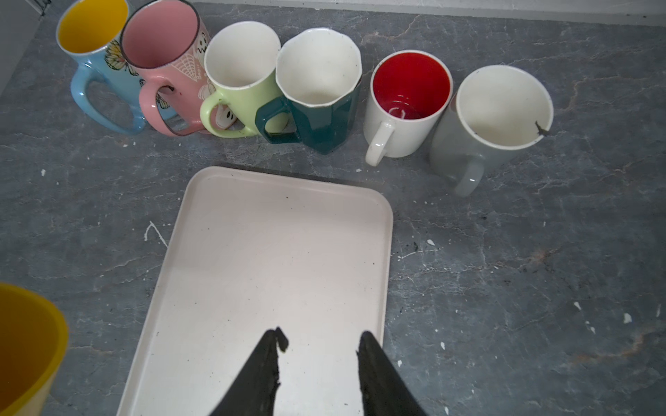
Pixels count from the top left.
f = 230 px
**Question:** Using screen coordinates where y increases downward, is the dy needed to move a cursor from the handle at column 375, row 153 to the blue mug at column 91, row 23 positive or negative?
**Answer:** negative

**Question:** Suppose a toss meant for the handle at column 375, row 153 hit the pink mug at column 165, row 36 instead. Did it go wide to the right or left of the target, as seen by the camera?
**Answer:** left

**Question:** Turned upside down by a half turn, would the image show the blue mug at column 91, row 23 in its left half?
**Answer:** no

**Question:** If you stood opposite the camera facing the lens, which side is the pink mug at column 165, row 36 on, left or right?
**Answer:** right

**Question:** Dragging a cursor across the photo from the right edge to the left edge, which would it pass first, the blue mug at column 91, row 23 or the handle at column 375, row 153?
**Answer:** the handle

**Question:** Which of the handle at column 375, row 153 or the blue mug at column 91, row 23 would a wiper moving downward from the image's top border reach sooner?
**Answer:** the blue mug

